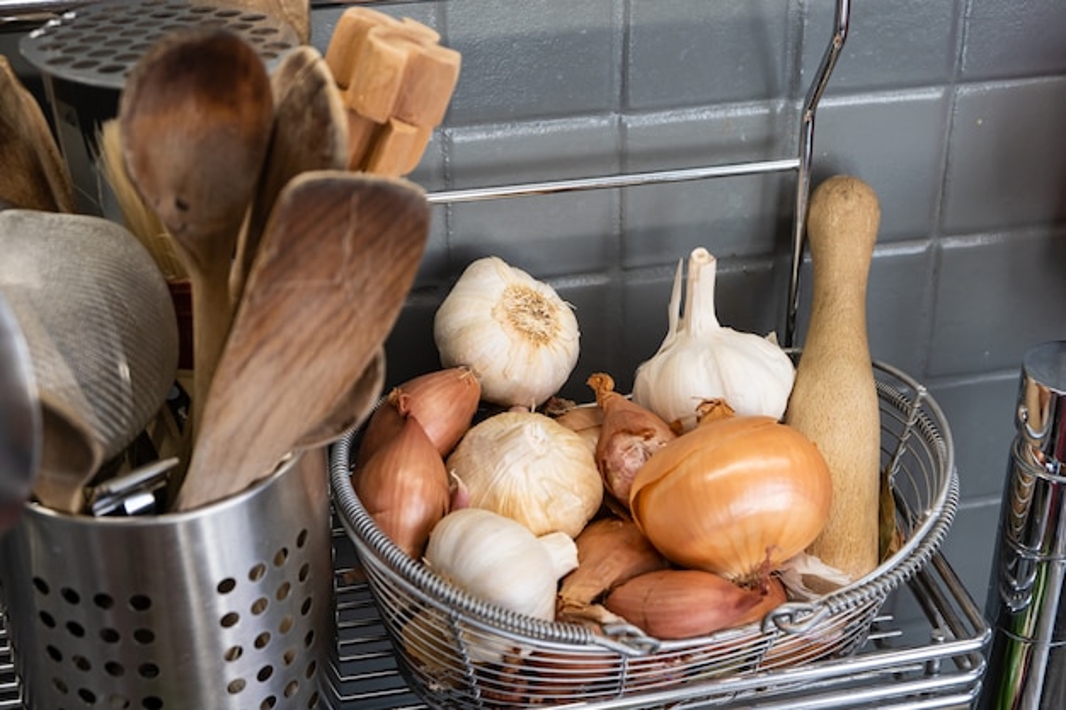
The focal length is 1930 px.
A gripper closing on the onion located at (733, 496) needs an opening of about 7.2 cm.
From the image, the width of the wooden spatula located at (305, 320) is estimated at 4.9 cm.
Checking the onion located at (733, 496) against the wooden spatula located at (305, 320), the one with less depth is the wooden spatula.
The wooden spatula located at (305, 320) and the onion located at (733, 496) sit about 21.9 cm from each other.
